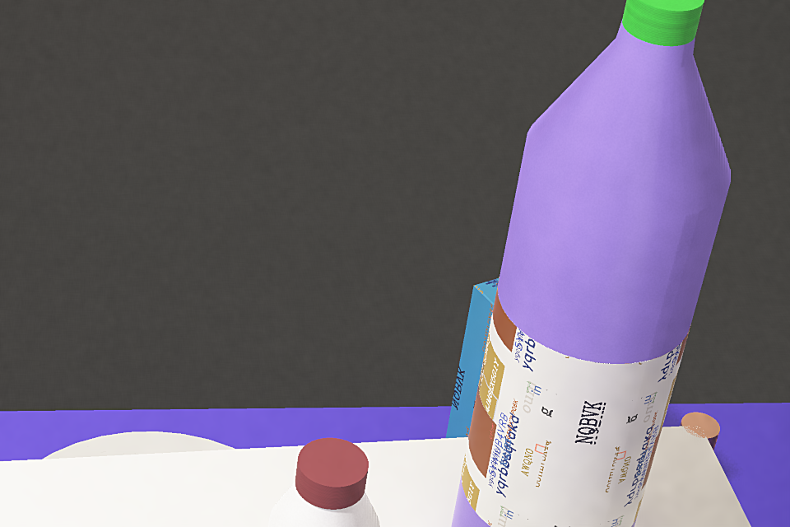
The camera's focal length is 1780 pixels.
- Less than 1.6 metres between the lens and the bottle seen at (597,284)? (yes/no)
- Yes
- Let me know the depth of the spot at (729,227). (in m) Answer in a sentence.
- Measured from the camera, the spot at (729,227) is 2.64 metres away.
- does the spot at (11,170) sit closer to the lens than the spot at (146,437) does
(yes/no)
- No
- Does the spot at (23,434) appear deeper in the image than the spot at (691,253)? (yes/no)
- Yes
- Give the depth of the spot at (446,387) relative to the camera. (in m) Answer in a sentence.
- The scene depth at the spot at (446,387) is 2.27 metres.
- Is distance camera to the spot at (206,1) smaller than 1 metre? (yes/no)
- No
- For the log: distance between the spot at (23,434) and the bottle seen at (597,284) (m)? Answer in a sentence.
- The estimated distance from the bottle seen at (597,284) to the spot at (23,434) is 0.58 metres.
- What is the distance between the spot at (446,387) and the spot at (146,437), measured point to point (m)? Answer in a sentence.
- The distance from the spot at (446,387) to the spot at (146,437) is 1.10 metres.
